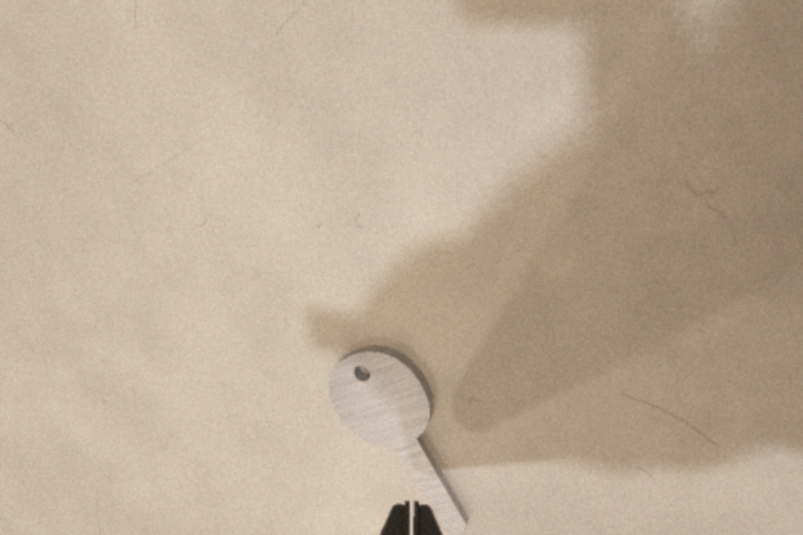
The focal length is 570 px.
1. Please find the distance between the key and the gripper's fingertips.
2.2 cm
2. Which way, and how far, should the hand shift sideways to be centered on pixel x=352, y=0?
1.1 cm left
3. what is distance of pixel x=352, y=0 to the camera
10.3 cm
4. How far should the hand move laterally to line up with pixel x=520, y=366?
2.2 cm right
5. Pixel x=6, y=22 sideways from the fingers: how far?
9.5 cm left
